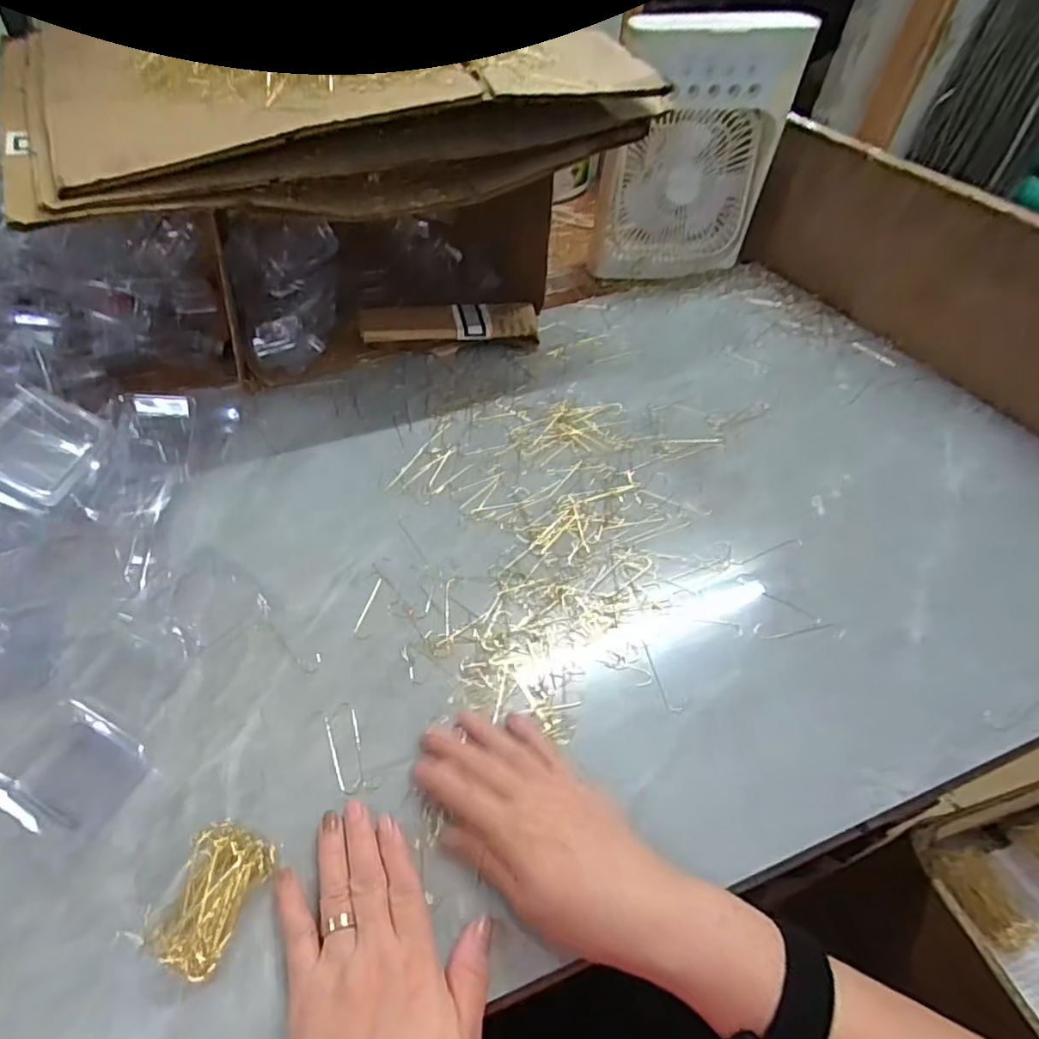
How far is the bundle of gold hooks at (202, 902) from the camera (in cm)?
33.6
